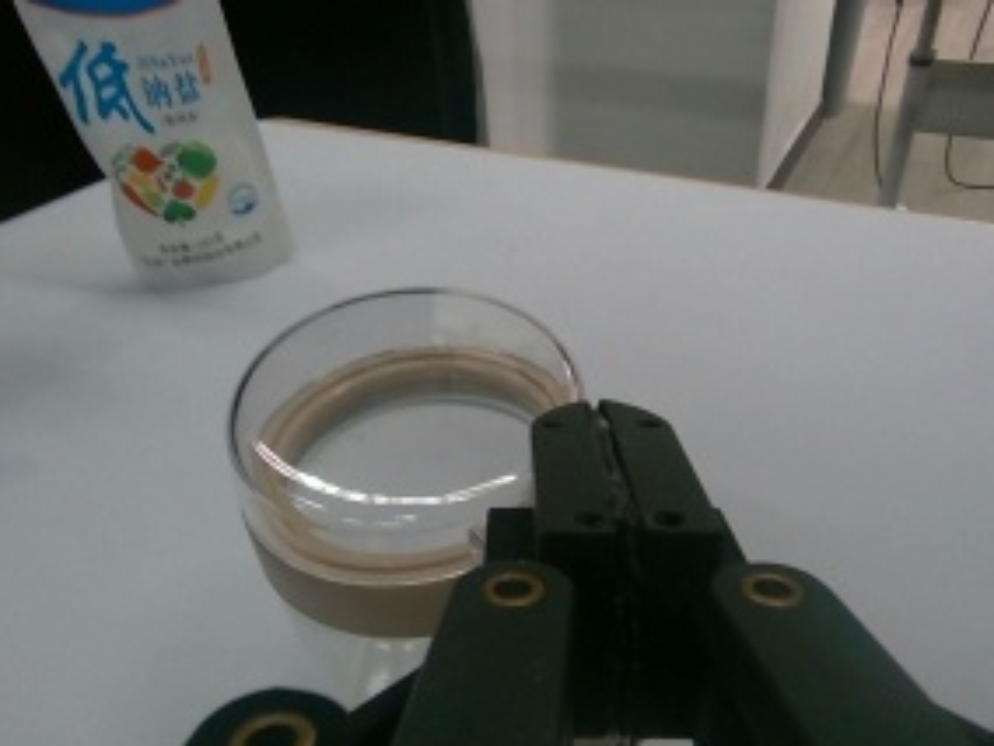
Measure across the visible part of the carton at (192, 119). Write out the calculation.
True span ≈ 8.2 cm
Endpoints: (94, 152), (250, 100)
Span in pixels = √((250 − 94)² + (152 − 100)²) = 164 px
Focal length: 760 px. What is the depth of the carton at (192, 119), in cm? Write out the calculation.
Depth = focal length × true span / span in pixels = 760 × 8.2 / 164 = 38.0 cm
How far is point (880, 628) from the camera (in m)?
0.23
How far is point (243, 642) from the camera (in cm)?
24.5
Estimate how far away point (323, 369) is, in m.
0.19
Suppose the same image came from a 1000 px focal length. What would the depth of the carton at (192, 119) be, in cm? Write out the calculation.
Depth = focal length × true span / span in pixels = 1000 × 8.2 / 164 = 50.0 cm
